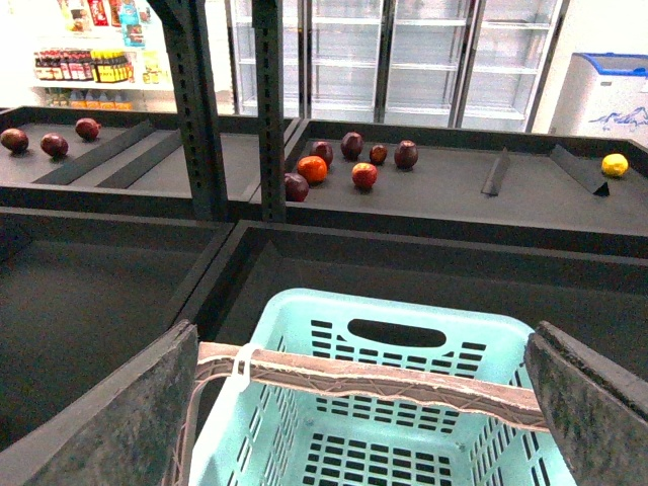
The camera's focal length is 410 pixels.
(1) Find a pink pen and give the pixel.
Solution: I can't answer that: there isn't a pink pen in the photo.
(2) I'd like the distance from the camera to the basket at (425, 322).
Solution: The camera is 16.8 inches from the basket at (425, 322).
(3) Camera-to-spot at pixel (336, 442) range?
Solution: Somewhere near 20.1 inches.
